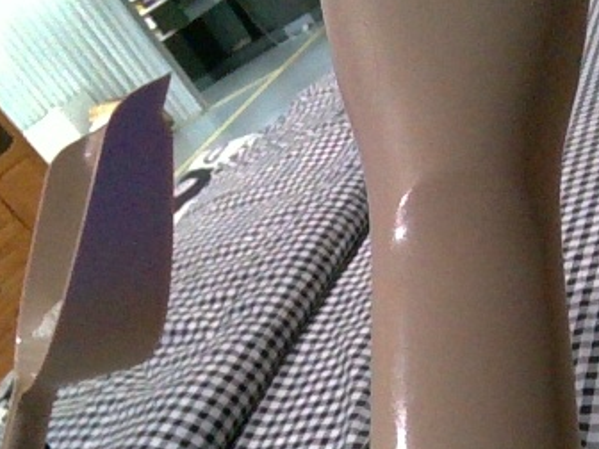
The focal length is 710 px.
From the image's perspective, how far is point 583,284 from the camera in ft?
2.348

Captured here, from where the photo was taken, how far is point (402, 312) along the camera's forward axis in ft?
0.243

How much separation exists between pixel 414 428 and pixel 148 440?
809 mm

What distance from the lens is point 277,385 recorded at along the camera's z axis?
88.6cm

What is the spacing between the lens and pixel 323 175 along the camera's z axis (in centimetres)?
126.1

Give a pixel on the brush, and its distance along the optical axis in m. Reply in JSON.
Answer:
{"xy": [466, 228], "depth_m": 0.075}

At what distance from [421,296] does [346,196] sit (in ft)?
3.467

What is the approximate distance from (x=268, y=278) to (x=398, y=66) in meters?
0.943

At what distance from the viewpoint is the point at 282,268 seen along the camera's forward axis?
3.357ft

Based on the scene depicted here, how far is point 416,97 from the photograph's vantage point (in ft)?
0.272

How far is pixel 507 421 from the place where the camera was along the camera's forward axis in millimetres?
66

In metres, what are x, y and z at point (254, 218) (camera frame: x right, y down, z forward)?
(-0.078, -0.009, 1.287)

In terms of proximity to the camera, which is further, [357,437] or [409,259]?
[357,437]

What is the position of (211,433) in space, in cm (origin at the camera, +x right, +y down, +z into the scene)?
(-10.4, 24.6, 83.1)

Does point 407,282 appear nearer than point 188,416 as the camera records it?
Yes

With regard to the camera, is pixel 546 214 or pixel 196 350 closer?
pixel 546 214

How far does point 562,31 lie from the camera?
84mm
